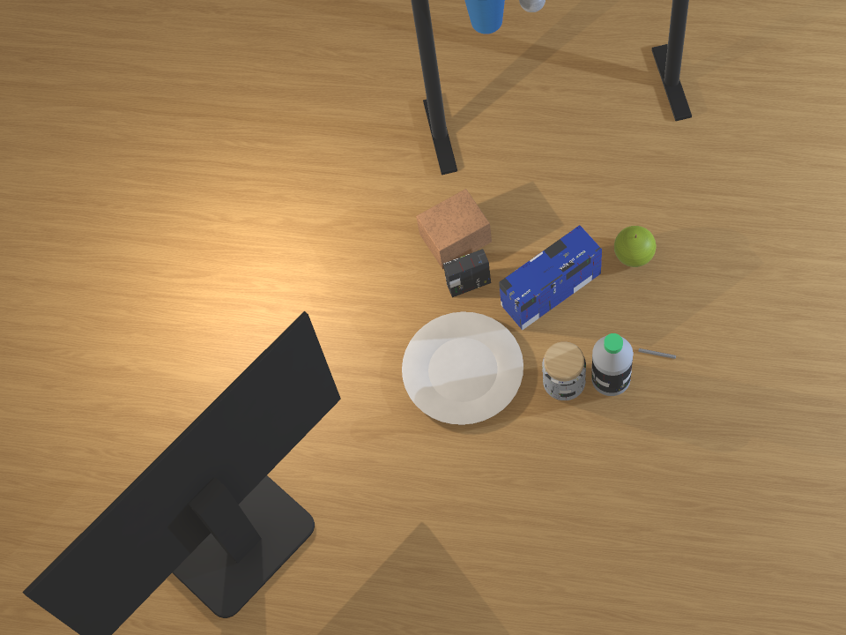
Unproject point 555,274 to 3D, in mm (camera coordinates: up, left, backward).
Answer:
(71, -221, -2456)

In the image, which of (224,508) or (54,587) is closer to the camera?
(54,587)

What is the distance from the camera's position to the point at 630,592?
232.2 centimetres

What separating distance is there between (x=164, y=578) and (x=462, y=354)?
62.6 cm

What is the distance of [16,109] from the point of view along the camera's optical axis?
110.50 inches

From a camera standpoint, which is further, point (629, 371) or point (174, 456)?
point (629, 371)

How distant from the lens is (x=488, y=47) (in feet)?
9.08

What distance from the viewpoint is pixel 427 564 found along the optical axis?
236.9 centimetres

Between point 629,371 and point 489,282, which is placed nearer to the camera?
point 629,371

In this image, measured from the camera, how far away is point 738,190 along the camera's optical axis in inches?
102.23

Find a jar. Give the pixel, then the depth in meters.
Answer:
(564, 370), 2.380 meters

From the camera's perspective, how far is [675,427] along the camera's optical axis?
7.963 ft

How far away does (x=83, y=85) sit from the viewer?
281.6 cm

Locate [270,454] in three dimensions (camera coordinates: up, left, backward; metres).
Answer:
(-0.212, 0.237, -2.280)

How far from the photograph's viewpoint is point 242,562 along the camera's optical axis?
2388 millimetres

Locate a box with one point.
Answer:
[551, 277]

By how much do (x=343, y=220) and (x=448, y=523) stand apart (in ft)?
1.96

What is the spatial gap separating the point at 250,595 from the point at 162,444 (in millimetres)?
312

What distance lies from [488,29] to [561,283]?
1.440ft
